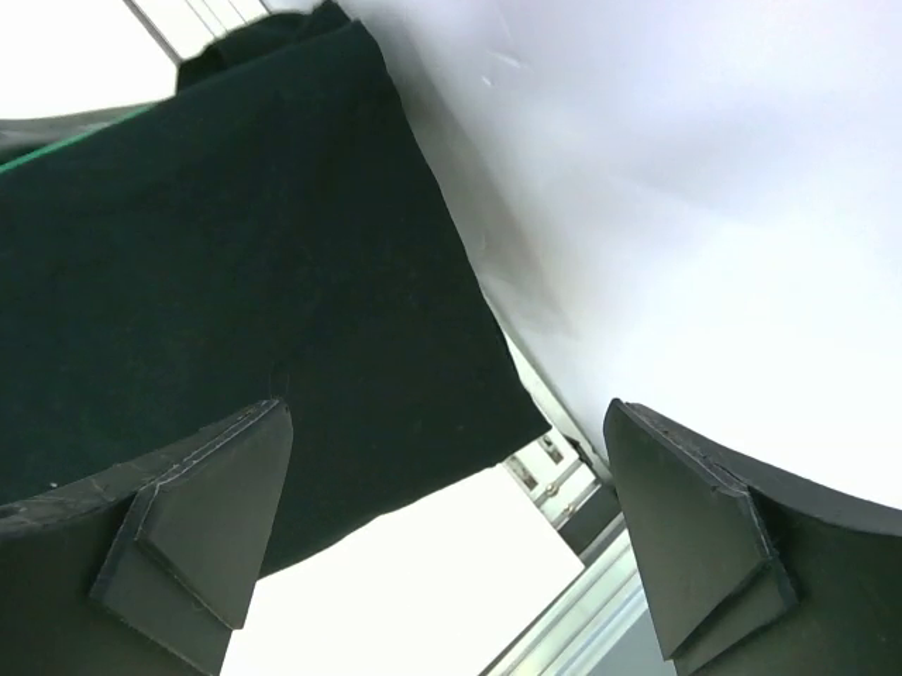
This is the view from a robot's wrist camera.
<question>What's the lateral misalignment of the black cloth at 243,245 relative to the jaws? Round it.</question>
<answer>left 8 centimetres</answer>
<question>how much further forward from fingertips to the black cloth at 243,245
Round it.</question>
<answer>10 centimetres</answer>
